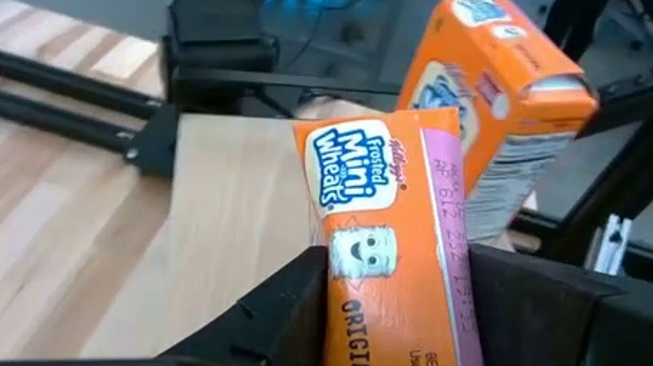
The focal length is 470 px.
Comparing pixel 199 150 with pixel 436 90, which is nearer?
pixel 436 90

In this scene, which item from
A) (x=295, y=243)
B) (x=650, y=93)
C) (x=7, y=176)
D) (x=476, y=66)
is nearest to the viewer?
(x=476, y=66)

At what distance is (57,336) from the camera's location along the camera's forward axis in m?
0.335

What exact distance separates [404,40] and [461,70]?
2.203 m

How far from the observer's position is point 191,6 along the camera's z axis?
0.355 m

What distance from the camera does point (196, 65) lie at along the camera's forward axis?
0.359 meters

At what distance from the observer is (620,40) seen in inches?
109.98

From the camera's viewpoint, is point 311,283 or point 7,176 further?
point 7,176

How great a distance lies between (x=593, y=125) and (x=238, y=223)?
0.250 m

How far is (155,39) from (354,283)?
212.8 centimetres

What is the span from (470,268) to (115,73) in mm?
534

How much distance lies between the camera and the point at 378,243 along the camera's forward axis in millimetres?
98

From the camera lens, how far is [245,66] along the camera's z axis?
37.4 cm

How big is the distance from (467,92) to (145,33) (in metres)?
2.089

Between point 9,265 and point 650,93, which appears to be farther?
point 9,265

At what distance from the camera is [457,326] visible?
92 millimetres

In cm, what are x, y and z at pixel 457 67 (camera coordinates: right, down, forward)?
(5.4, -4.7, 18.8)

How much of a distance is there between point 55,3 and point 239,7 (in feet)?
6.855

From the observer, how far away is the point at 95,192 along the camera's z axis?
0.424m

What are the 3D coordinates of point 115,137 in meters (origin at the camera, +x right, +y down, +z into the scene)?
(-0.201, -0.043, 0.452)

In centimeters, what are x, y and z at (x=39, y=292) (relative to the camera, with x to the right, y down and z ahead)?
(-21.4, 8.2, 35.4)

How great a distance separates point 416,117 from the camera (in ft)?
0.354

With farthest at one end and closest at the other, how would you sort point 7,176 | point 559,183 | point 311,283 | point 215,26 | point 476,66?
1. point 559,183
2. point 7,176
3. point 215,26
4. point 476,66
5. point 311,283
